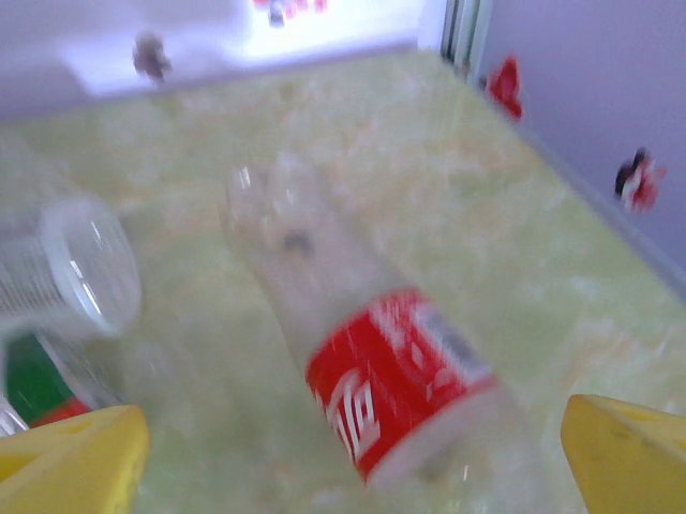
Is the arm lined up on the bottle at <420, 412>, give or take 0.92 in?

no

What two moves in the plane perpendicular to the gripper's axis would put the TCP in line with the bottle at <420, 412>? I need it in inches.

0.9 in right, 1.1 in down

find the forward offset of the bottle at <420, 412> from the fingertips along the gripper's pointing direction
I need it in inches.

1.2 in

